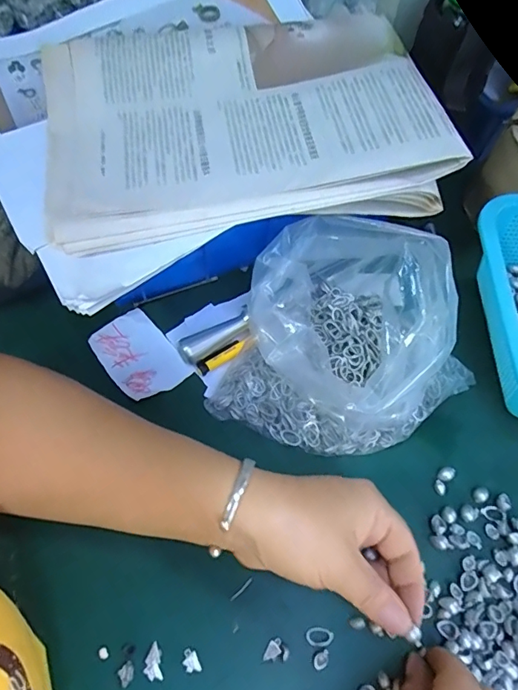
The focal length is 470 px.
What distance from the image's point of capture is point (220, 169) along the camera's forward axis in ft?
1.06

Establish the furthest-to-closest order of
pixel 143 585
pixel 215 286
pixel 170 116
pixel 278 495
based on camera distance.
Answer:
pixel 215 286, pixel 170 116, pixel 143 585, pixel 278 495

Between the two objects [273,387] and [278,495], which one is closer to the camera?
[278,495]

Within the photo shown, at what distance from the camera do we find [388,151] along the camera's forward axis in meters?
0.32

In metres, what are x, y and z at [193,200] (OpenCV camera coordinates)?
(-0.043, -0.095, 0.312)

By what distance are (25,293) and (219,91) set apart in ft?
0.74

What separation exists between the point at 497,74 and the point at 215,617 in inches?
21.48

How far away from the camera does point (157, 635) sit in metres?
0.29

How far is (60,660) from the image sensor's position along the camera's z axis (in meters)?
0.28

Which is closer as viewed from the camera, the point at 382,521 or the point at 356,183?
the point at 382,521

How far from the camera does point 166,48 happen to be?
372 mm

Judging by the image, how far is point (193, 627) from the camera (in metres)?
0.29

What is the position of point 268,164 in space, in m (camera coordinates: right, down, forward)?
(0.006, -0.123, 0.322)

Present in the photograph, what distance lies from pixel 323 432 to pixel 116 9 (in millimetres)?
389

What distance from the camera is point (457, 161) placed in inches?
12.38

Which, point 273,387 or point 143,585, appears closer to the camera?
point 143,585

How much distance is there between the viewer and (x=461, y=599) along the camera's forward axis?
1.009 ft

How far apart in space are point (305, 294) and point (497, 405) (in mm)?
175

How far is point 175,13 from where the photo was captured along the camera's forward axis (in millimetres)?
397

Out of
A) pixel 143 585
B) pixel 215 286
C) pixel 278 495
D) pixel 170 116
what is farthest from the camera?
pixel 215 286

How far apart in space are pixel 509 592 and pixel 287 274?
26.5 cm

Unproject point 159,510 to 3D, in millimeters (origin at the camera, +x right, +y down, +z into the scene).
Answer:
(-56, 94, 267)

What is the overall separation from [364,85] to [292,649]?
1.272 feet
